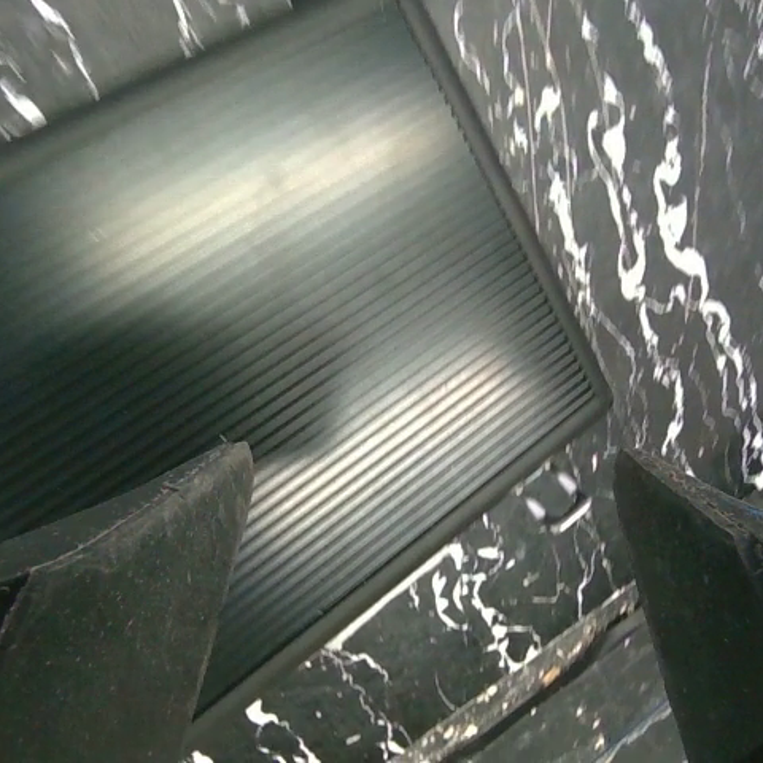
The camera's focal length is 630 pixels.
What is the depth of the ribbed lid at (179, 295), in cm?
21.8
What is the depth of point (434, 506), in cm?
25.5
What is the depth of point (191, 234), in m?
0.205
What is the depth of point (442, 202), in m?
0.240
